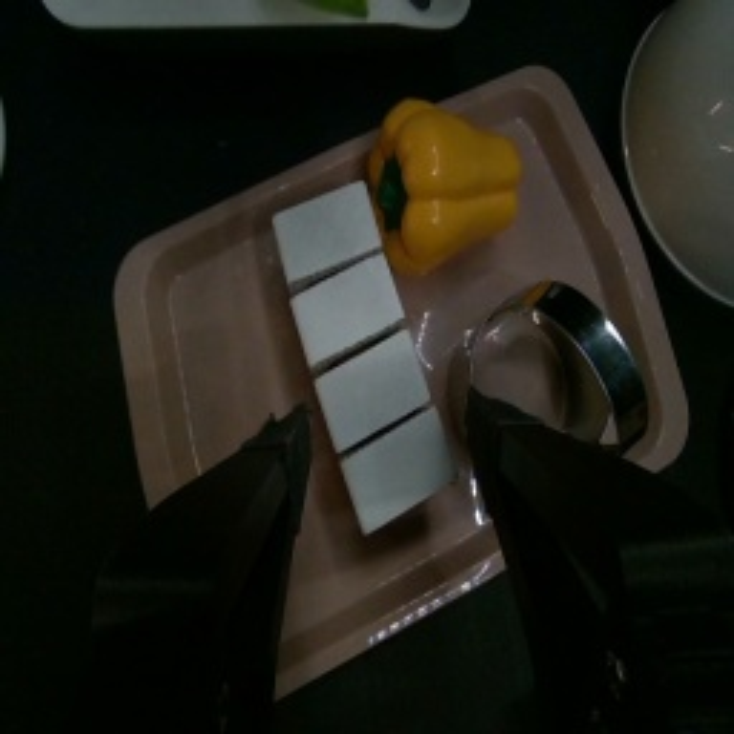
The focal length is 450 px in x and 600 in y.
Q: Where along the depth axis is the spot at x=629, y=110, counting from the camera?
A: 0.188 m
Q: Determine whether the spot at x=451, y=248 is positioned farther from the camera than the spot at x=701, y=451.
A: no
Q: depth from camera for the spot at x=692, y=299
A: 0.197 m
Q: For this image, is the camera closer to the spot at x=339, y=566 or not, when compared with the spot at x=399, y=190?
A: no
Q: Along the viewing direction, how far away is the spot at x=253, y=193?
A: 0.179 m
Q: Between the spot at x=399, y=190 and the spot at x=451, y=248, how far is it?
A: 0.023 m
